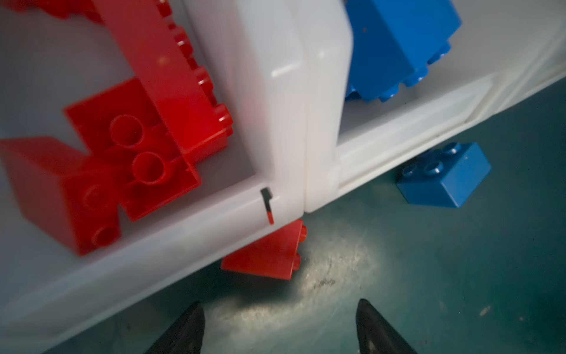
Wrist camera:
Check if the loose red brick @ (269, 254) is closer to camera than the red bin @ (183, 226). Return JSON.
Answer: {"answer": false}
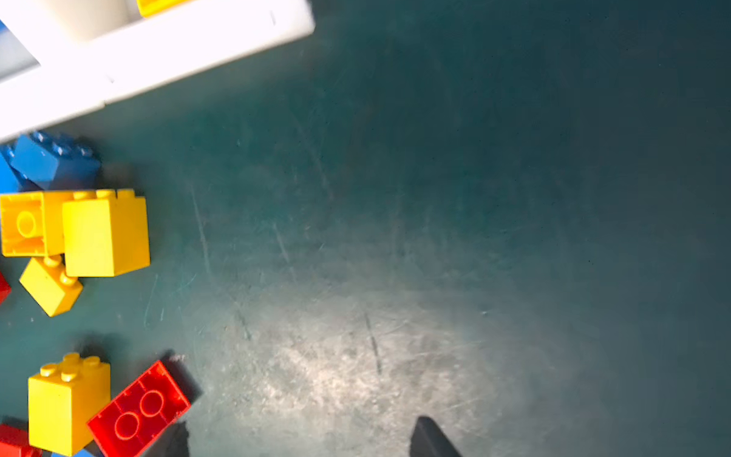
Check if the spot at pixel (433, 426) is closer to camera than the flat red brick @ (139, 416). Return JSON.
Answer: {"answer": true}
